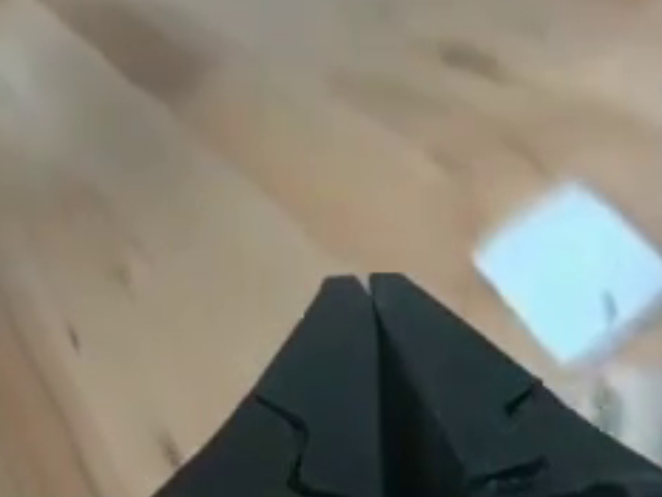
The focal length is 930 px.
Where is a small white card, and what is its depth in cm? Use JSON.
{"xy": [572, 265], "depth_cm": 23.2}
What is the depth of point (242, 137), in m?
0.351
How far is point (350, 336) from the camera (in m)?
0.086
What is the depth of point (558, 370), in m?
0.215
